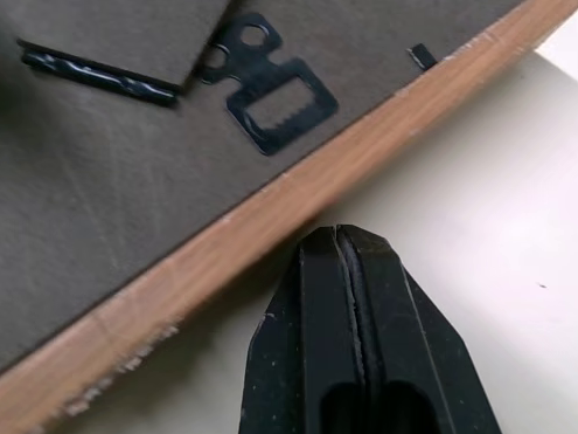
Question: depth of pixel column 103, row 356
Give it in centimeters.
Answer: About 7.2 centimeters.

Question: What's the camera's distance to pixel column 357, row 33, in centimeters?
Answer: About 10.4 centimeters.

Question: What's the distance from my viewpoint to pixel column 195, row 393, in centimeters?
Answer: About 8.7 centimeters.

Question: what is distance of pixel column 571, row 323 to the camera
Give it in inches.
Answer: About 4.0 inches.

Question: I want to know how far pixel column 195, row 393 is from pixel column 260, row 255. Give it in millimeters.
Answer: About 30 millimeters.

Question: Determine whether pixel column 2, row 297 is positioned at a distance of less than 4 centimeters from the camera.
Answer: No.

